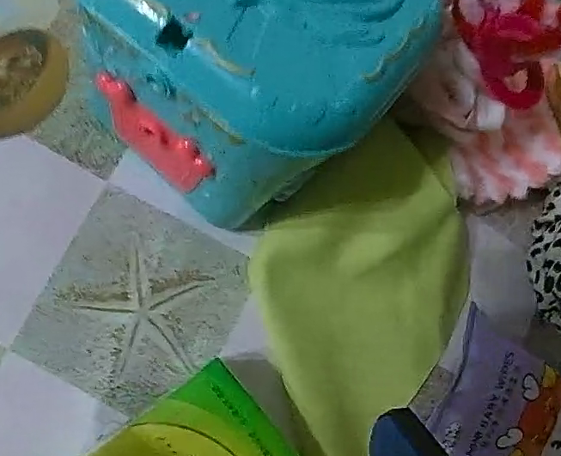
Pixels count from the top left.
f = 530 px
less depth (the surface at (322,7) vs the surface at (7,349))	the surface at (322,7)
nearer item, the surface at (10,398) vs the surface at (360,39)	the surface at (360,39)
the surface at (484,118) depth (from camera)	17.3 cm
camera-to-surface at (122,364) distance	16.2 cm
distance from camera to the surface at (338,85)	11.0 cm
